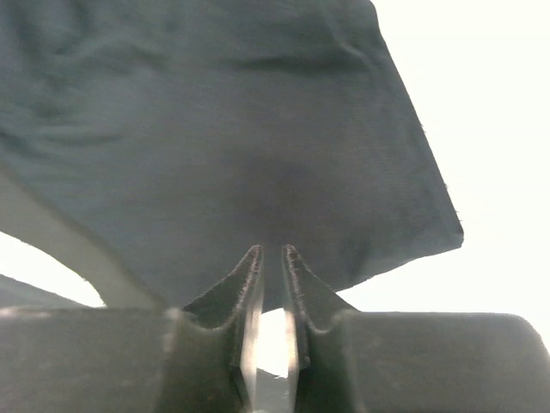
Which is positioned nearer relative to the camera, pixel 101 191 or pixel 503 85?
pixel 503 85

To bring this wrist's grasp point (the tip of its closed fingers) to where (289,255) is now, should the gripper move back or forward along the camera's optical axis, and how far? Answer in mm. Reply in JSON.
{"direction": "back", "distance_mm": 18}

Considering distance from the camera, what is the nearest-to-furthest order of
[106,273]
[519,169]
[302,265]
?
[302,265], [519,169], [106,273]

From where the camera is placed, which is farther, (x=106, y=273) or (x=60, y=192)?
(x=106, y=273)

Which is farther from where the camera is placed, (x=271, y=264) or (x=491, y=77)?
(x=271, y=264)

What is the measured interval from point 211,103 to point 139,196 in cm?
6.8

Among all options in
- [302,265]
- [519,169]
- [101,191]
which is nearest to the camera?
[302,265]

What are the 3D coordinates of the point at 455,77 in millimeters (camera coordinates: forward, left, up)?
(133, -72, 53)

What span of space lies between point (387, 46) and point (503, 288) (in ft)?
0.432

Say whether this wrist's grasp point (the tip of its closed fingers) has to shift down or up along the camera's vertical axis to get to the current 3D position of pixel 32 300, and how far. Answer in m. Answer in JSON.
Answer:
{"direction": "down", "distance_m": 0.046}

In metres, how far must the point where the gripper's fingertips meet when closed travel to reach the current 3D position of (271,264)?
0.039

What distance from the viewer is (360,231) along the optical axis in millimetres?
168

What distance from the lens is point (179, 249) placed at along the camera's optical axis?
196 mm

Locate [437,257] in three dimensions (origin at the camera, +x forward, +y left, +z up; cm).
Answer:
(16.9, -8.2, -2.4)

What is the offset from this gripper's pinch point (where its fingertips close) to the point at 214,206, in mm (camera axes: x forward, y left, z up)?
(29, 31, 21)

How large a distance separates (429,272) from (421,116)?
0.262 ft

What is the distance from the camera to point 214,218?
0.182 m

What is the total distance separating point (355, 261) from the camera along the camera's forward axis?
176 millimetres

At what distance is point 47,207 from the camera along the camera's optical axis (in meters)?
0.201

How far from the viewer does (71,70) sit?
162mm

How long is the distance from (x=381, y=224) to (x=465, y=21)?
0.089m

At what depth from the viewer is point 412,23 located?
5.04 inches

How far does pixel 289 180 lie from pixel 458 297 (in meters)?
0.109

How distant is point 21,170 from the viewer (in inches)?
7.56

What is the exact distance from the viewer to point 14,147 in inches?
7.31

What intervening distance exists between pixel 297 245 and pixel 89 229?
0.126 meters

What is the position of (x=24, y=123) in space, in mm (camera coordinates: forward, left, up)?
(178, 134, 46)
